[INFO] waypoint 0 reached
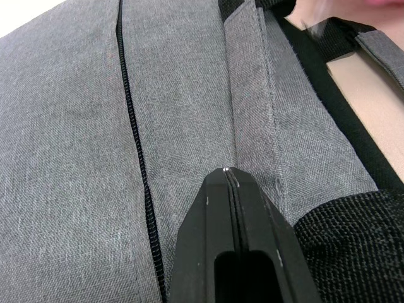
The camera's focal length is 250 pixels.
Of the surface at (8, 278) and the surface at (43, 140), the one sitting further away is the surface at (43, 140).
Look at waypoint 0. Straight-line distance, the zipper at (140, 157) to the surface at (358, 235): three inches.
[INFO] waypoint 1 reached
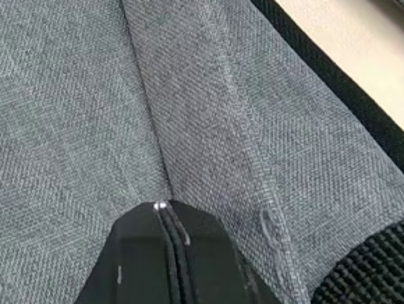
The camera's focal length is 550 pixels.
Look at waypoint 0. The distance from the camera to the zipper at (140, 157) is four inches.
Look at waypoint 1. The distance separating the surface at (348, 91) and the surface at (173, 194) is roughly two inches.
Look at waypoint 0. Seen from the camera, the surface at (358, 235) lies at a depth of three inches.
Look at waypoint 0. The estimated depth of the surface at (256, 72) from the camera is four inches.
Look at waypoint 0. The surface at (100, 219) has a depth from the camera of four inches.
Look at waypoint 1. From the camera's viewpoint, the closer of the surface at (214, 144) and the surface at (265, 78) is the surface at (214, 144).
